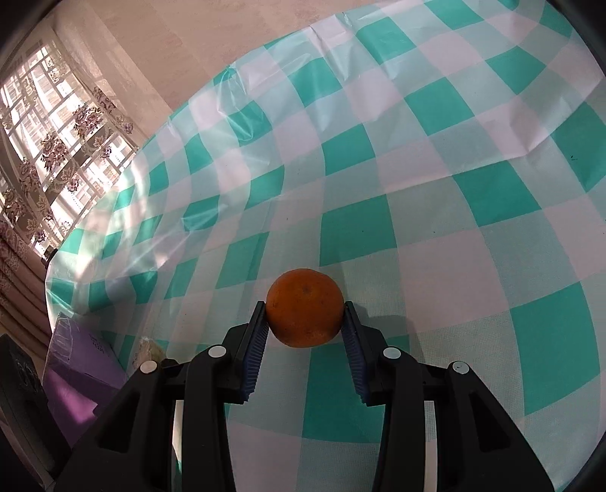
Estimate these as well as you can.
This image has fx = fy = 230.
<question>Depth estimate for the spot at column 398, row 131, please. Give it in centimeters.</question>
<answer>19.9 centimeters.</answer>
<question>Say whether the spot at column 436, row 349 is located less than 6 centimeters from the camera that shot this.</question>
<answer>No.</answer>
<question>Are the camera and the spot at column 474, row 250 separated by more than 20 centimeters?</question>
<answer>No.</answer>
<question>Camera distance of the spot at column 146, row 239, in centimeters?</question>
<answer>31.6 centimeters.</answer>
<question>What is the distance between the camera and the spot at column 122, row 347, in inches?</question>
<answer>10.5 inches.</answer>
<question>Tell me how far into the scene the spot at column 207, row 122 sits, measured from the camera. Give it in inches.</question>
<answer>11.8 inches.</answer>
